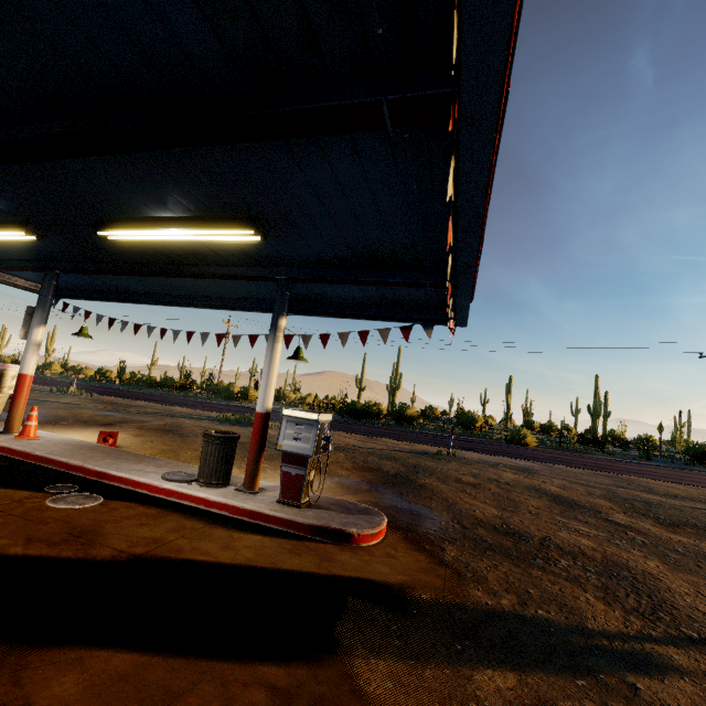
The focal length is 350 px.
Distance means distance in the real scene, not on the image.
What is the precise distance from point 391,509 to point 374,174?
5962 mm

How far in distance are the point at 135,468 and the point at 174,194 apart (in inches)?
198

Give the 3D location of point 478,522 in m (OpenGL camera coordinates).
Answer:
(2.36, -3.19, -6.65)

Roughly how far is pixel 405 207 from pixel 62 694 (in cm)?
490

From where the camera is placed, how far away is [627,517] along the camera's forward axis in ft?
26.0

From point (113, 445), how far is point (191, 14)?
9.18 meters

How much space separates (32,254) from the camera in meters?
8.13

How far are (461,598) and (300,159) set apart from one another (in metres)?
5.06

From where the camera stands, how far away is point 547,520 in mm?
7270

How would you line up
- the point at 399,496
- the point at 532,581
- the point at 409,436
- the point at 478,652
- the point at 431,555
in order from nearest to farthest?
the point at 478,652
the point at 532,581
the point at 431,555
the point at 399,496
the point at 409,436

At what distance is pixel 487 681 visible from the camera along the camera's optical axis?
2793 mm

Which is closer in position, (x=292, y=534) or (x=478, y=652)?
(x=478, y=652)

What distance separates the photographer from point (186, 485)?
6.00 meters

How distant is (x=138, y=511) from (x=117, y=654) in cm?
299

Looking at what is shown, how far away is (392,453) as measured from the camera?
40.7ft

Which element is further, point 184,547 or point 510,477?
point 510,477

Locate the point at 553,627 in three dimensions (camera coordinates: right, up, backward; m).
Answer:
(2.04, -2.80, -3.60)

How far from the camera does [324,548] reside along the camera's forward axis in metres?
4.76

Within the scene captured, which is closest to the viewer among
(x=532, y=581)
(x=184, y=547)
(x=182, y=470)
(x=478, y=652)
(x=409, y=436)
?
(x=478, y=652)

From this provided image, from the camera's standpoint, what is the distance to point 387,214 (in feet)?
14.1

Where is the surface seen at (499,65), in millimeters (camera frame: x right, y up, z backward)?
(830, 1631, -2004)

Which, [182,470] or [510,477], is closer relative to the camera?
[182,470]

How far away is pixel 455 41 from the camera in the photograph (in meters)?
1.77
